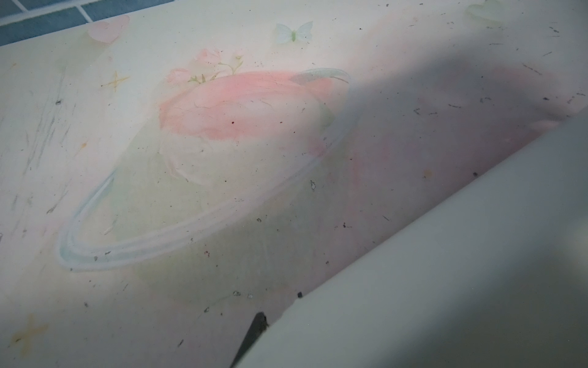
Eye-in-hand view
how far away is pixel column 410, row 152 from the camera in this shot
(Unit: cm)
Around 16.3 cm.

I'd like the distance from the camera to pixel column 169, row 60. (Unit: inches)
Roughly 9.0 in.

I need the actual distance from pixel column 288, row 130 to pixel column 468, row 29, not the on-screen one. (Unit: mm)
Roughly 206 mm in a straight line.

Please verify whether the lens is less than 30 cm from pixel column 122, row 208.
yes

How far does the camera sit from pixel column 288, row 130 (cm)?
Estimated at 18.1 cm.

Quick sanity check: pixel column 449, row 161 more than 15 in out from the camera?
no

